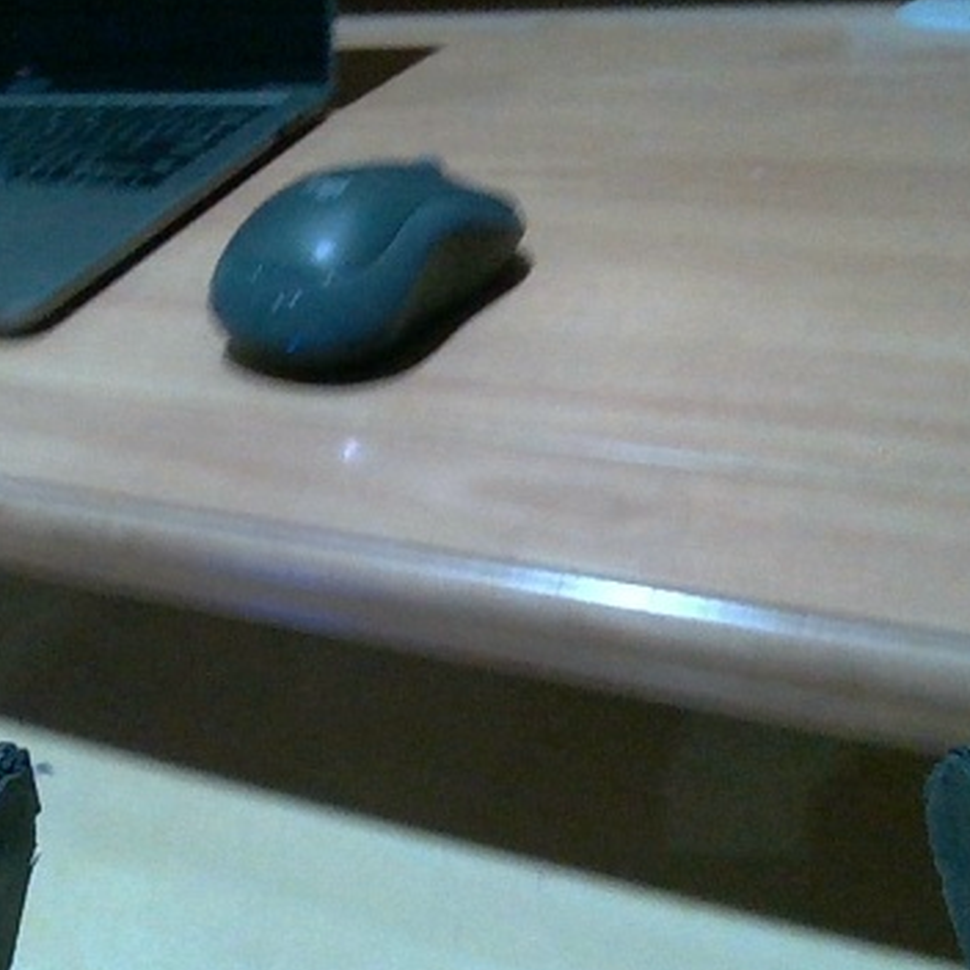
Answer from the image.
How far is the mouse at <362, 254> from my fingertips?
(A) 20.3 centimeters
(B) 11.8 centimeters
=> A
